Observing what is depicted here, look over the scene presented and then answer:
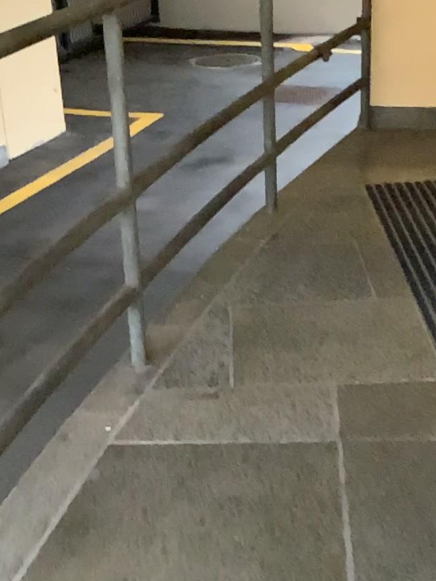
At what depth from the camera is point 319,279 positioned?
3473mm

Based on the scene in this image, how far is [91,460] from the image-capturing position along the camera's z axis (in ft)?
8.17

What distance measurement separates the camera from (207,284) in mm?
3470

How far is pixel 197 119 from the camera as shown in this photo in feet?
11.1

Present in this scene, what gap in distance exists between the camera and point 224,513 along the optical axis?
7.42 feet

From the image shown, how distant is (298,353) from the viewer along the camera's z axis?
2956 millimetres

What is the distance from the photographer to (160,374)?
288 centimetres

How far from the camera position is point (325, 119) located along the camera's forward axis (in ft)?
15.1
